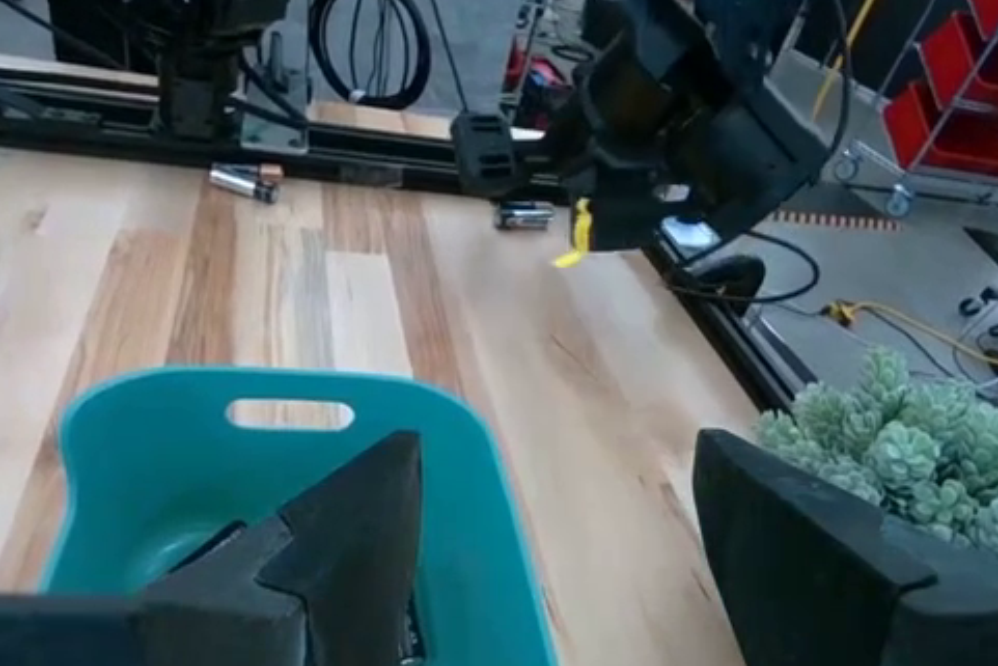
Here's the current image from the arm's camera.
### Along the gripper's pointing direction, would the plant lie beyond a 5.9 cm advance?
Yes

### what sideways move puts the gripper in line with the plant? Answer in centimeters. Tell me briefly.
Close to 12.5 cm right.

